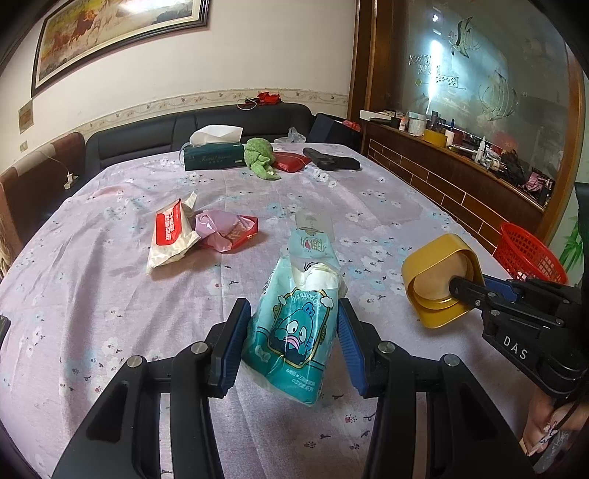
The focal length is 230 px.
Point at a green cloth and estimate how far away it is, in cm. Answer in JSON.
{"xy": [260, 157], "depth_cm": 46.5}
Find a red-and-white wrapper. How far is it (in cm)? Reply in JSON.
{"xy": [171, 236], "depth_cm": 23.0}
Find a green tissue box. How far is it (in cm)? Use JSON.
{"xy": [214, 157], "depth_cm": 46.4}
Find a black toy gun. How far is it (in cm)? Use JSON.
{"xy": [331, 160], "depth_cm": 52.7}
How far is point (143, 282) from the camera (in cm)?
20.4
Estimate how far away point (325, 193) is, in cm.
40.2
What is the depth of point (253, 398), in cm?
13.1
